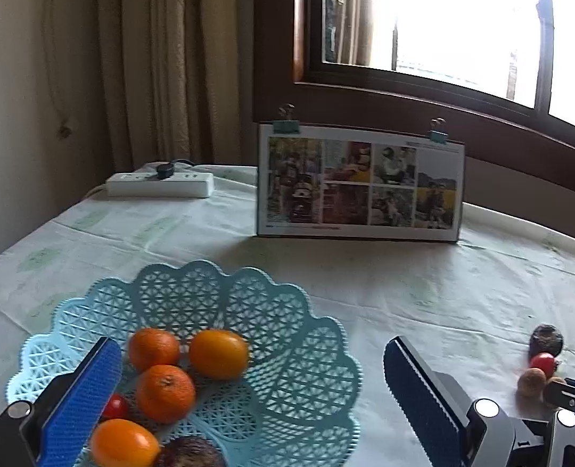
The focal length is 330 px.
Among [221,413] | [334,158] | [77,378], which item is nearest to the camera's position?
[77,378]

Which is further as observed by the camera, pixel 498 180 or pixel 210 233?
pixel 498 180

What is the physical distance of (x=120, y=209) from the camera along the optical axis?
46.6cm

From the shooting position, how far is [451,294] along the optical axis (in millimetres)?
333

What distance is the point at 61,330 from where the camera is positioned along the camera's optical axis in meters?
0.188

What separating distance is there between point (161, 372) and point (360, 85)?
870 mm

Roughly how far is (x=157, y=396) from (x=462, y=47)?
1117 mm

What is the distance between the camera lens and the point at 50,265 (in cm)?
32.2

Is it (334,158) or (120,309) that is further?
(334,158)

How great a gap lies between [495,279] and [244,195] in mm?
402

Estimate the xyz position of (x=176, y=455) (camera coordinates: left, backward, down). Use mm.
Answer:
(58, -142, 122)

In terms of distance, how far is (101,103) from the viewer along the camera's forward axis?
2.459ft

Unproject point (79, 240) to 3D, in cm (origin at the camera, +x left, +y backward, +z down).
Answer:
(27.8, -37.7, 0.7)

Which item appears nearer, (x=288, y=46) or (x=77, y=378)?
(x=77, y=378)

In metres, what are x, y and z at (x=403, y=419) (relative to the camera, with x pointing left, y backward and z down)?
(-0.088, -0.200, 0.133)

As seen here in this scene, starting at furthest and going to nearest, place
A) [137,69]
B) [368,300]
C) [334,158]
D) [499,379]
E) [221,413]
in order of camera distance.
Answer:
[137,69] > [334,158] > [368,300] > [499,379] > [221,413]

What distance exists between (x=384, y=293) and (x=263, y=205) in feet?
0.598

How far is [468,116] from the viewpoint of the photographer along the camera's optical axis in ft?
2.274

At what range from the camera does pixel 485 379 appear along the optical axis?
0.229 metres

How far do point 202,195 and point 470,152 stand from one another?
664mm

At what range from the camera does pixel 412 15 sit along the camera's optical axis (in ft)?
2.663

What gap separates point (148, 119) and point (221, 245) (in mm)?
566

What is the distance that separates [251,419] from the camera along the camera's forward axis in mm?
195
